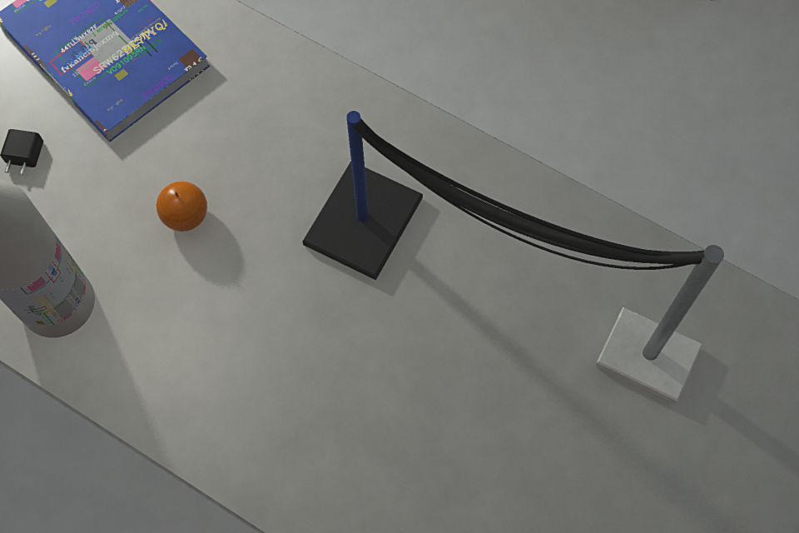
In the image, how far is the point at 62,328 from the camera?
1.27m

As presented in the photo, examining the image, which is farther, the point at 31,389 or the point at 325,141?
the point at 31,389

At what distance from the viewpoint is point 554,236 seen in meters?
1.11

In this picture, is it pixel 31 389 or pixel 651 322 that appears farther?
pixel 31 389

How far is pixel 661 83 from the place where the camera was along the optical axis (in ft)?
7.02

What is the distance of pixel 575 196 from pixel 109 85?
0.60 metres

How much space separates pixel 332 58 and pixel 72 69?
328 millimetres

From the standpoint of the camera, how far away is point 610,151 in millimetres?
2084

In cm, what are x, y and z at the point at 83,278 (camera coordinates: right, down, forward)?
(-36.0, 1.4, 126.5)

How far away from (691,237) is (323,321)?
0.96m

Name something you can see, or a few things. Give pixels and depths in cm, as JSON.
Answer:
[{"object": "plug", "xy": [22, 149], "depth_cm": 135.4}]

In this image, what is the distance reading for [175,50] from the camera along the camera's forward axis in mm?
1408

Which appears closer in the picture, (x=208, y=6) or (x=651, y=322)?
(x=651, y=322)

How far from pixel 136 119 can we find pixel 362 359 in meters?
0.43

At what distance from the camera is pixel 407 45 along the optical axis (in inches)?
85.72

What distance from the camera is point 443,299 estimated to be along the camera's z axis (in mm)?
1300

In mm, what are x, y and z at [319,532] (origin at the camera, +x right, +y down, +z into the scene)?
(-87, 288, 1199)

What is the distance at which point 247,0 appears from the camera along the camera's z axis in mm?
2221
